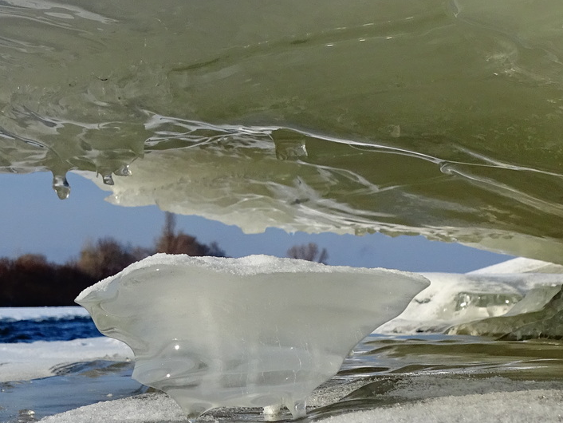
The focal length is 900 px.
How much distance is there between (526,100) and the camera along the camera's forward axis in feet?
9.67

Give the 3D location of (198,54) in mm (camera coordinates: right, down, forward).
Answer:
(-285, -535, 3058)

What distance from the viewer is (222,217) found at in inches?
223

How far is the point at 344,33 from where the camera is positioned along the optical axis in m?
2.82

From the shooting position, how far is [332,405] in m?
2.32

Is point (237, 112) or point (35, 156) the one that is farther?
point (35, 156)

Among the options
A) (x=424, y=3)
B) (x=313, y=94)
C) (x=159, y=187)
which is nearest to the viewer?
(x=424, y=3)

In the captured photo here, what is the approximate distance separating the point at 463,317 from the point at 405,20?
5.66 meters

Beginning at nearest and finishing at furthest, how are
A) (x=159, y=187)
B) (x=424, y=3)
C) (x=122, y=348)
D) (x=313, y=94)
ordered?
(x=424, y=3), (x=313, y=94), (x=159, y=187), (x=122, y=348)

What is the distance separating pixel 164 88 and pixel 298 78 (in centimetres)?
52

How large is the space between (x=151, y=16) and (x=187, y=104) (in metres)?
0.52

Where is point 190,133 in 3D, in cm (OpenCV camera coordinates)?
(-40, -33, 384)

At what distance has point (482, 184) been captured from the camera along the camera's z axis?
13.9ft

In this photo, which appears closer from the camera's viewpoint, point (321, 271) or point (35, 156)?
point (321, 271)

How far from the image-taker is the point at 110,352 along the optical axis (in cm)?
640

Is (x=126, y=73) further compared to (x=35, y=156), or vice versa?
(x=35, y=156)

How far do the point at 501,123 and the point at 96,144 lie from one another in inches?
67.8

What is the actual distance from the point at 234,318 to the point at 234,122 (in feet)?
4.82

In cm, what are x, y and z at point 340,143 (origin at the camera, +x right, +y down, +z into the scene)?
(24, -28, 378)

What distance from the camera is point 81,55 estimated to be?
3239mm

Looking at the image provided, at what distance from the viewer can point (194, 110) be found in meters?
3.39

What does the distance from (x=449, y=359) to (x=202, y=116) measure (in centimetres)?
150

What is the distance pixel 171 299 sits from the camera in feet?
6.88
